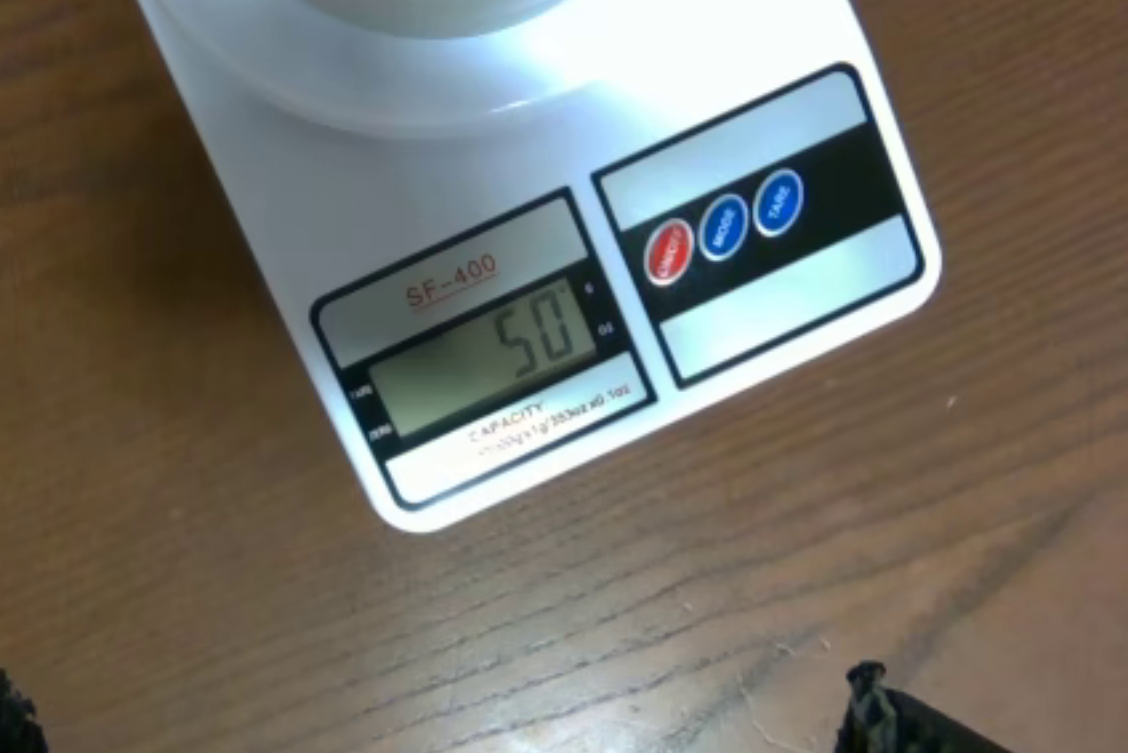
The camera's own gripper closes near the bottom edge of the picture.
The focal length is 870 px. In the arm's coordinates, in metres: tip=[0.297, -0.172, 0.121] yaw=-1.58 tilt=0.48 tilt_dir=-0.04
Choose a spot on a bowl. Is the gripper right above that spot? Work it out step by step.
Bowl: pixel (456, 9)
Where the gripper would land: (431, 573)
Offset right in the image ≈ 0.003 m
Offset up in the image ≈ 0.108 m
Image right, in the arm's axes = (cos(yaw), sin(yaw)) = (cos(-1.58), sin(-1.58)) = (-0.009, -1.000)
Image up, in the arm's axes = (-sin(yaw), cos(yaw)) = (1.000, -0.009)
Move = offset right · image right + offset up · image up = 0.003 · (-0.009, -1.000) + 0.108 · (1.000, -0.009) = (0.108, -0.004) m
Goal = tip + move = (0.297, -0.172) + (0.108, -0.004) = (0.405, -0.176) m
Distance to move = √(0.108² + (-0.004)²) = 0.108 m
Lined up (within 0.02 m)? 0.108 ≥ 0.02, so no
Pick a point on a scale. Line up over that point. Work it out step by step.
Scale: pixel (581, 208)
Where the gripper would land: (431, 573)
Offset right in the image ≈ 0.034 m
Offset up in the image ≈ 0.088 m
Image right, in the arm's axes = (cos(yaw), sin(yaw)) = (cos(-1.58), sin(-1.58)) = (-0.009, -1.000)
Image up, in the arm's axes = (-sin(yaw), cos(yaw)) = (1.000, -0.009)
Move = offset right · image right + offset up · image up = 0.034 · (-0.009, -1.000) + 0.088 · (1.000, -0.009) = (0.088, -0.035) m
Goal = tip + move = (0.297, -0.172) + (0.088, -0.035) = (0.385, -0.207) m
Distance to move = √(0.088² + (-0.035)²) = 0.095 m
Lined up to begin with (within 0.02 m)? 0.095 ≥ 0.02, so no
